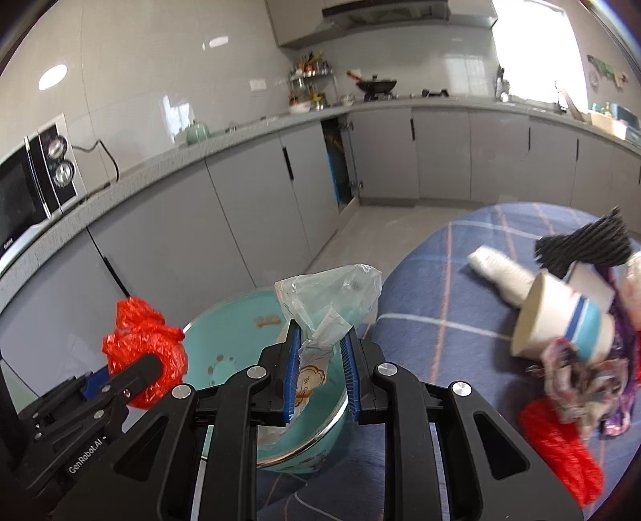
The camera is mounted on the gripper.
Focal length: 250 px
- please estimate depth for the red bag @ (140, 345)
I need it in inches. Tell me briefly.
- 5.3 inches, roughly.
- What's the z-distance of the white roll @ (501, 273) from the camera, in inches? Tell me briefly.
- Approximately 7.8 inches.
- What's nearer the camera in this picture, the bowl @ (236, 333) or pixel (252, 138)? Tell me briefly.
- The closer one is the bowl @ (236, 333).
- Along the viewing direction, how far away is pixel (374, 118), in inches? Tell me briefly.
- Around 55.9 inches.
